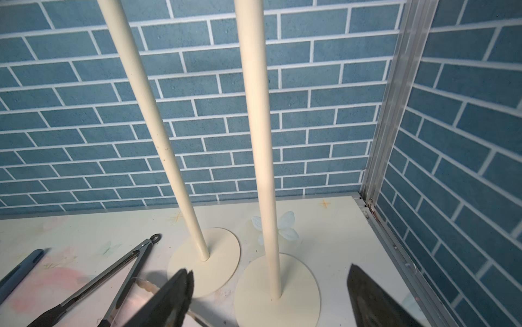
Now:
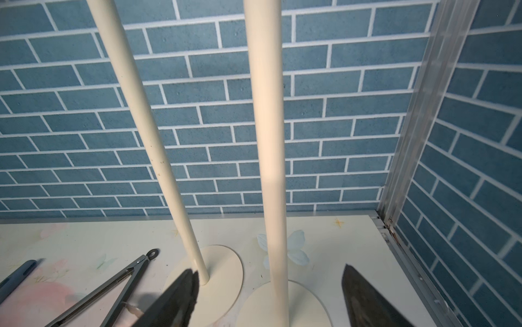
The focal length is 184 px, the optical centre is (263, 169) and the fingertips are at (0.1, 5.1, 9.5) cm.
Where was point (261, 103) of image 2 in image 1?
[252, 102]
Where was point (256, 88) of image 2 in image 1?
[247, 88]
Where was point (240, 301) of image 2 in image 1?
[238, 272]
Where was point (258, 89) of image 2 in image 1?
[249, 89]
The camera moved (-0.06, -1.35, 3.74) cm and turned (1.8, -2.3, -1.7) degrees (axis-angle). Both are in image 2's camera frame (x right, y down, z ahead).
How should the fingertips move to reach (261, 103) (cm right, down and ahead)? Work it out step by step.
Match in image 1: (252, 102)
Lens distortion: small
Without the rotation = (252, 102) rotated by (-1.8, 2.3, 1.7) degrees = (261, 108)
Parallax in y = 108 − 103 = 5 px, too small to triangulate
Depth ≈ 10.6 cm
Right of the camera ≈ -0.1 cm
Down from the camera ≈ -3.6 cm
From the fingertips = (right, down, depth) − fingertips = (-0.1, -3.6, 10.6) − (0.1, 5.1, 9.5) = (-0.2, -8.7, 1.1) cm
Would closing now pinch that exact spot? no
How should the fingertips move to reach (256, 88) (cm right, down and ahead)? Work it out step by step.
Match in image 1: (247, 88)
Lens distortion: small
Without the rotation = (247, 88) rotated by (-1.8, 2.3, 1.7) degrees = (257, 95)
Parallax in y = 95 − 88 = 7 px, too small to triangulate
Depth ≈ 10.5 cm
Right of the camera ≈ -0.4 cm
Down from the camera ≈ -4.3 cm
From the fingertips = (right, down, depth) − fingertips = (-0.4, -4.3, 10.5) − (0.1, 5.1, 9.5) = (-0.5, -9.4, 1.0) cm
Would closing now pinch that exact spot? no
